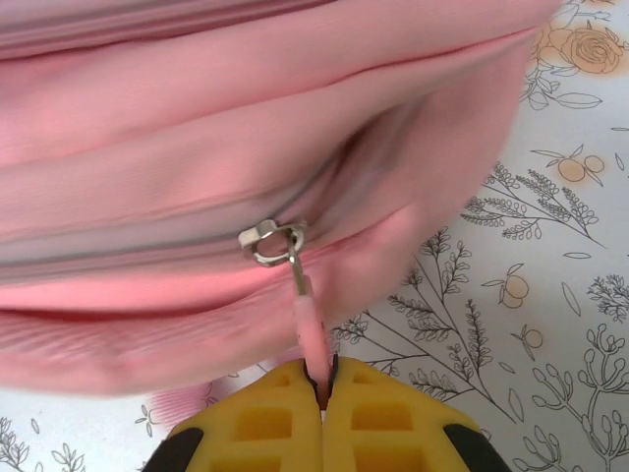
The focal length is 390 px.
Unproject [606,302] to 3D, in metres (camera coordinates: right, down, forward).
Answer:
(0.115, 0.026, 0.151)

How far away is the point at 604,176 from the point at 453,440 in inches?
6.34

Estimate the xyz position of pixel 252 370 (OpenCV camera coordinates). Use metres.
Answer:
(-0.024, 0.050, 0.142)

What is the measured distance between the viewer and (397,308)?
0.150m

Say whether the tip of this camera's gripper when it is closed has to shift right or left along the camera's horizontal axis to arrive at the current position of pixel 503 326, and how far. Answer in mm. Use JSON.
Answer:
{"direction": "right", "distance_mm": 71}

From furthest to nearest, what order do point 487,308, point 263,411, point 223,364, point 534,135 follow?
point 534,135 → point 487,308 → point 223,364 → point 263,411

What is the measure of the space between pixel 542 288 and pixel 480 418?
56 mm

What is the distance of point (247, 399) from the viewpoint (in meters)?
0.072

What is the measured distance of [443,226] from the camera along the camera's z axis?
0.522 ft

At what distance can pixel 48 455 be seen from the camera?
13.5 cm

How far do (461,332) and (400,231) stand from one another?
0.046m

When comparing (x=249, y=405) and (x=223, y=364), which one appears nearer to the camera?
(x=249, y=405)

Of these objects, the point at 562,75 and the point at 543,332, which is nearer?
the point at 543,332

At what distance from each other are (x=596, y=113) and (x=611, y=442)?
13.8 cm

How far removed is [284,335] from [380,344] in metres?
0.040

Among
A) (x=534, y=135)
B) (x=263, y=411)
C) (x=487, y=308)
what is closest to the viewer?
(x=263, y=411)

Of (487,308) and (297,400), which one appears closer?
(297,400)

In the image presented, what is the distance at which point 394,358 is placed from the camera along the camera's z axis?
145 mm

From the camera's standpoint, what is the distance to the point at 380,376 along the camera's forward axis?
0.265 ft

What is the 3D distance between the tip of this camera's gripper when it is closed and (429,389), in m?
0.067

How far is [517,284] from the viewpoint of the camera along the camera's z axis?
0.501 ft

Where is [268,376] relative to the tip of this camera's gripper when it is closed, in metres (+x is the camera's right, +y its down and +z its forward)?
(-0.012, -0.006, -0.012)

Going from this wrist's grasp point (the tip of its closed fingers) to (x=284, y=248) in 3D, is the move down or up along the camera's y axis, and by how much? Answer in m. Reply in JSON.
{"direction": "up", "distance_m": 0.032}

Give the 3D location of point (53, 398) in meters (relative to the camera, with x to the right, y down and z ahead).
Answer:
(-0.098, 0.060, 0.140)

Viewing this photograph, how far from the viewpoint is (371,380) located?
0.079 metres

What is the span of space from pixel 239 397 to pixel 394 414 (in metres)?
0.029

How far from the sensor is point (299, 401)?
71mm
